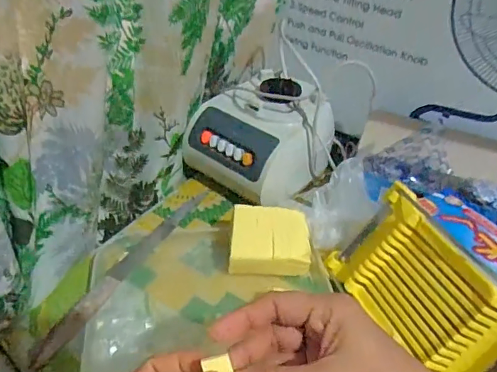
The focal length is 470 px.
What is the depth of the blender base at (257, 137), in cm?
61.7
